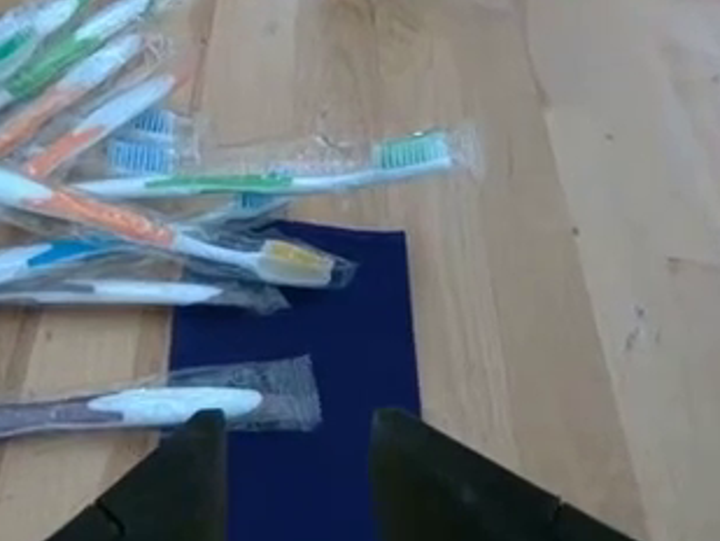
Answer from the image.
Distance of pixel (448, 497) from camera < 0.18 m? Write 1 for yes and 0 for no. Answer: 1
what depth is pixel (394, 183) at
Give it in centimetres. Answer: I'd say 37.2 cm.
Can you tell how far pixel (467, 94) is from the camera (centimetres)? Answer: Close to 43.5 cm.
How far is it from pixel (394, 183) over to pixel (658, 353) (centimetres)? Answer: 13.8 cm
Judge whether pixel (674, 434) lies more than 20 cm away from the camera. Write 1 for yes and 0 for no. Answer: 1
